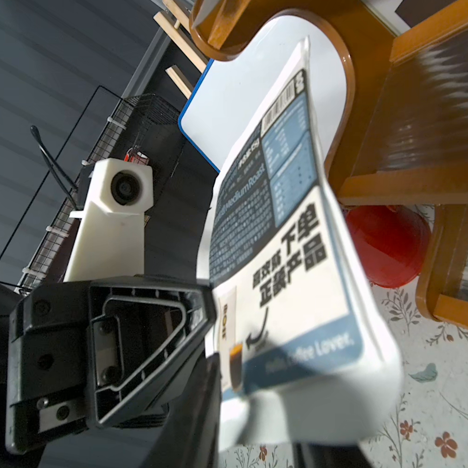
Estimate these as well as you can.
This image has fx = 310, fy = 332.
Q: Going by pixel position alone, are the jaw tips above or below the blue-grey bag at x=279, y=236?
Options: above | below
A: below
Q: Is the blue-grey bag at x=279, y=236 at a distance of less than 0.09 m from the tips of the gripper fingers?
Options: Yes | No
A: Yes
